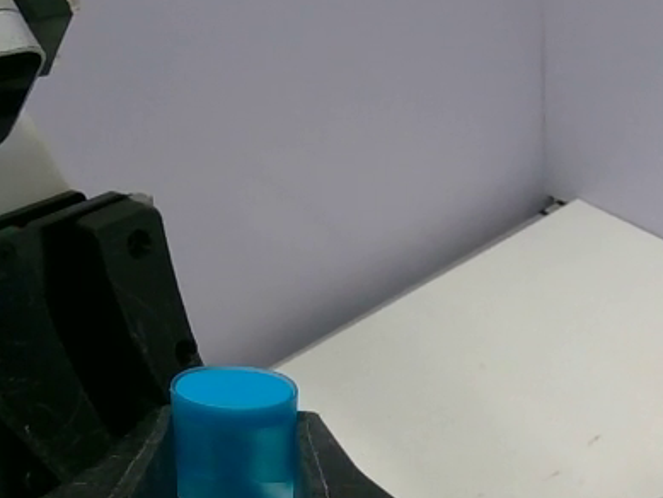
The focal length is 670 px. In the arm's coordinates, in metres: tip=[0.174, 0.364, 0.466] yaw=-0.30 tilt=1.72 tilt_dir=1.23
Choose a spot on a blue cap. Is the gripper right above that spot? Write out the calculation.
Blue cap: at (236, 415)
Spot straight below the gripper: (234, 427)
Gap right in the image: about 0.005 m
Gap up in the image: about -0.010 m
Image right, in the arm's axes = (cos(yaw), sin(yaw)) = (cos(-0.30), sin(-0.30)) = (0.955, -0.296)
Image up, in the arm's axes = (-sin(yaw), cos(yaw)) = (0.296, 0.955)
Move = gap right * image right + gap up * image up = 0.005 * (0.955, -0.296) + (-0.010) * (0.296, 0.955) = (0.002, -0.011) m
Target = tip + move = (0.174, 0.364) + (0.002, -0.011) = (0.176, 0.353) m
Length of the move = sqrt(0.002^2 + (-0.011)^2) = 0.011 m
Lined up (within 0.02 m)? 0.011 < 0.02, so yes
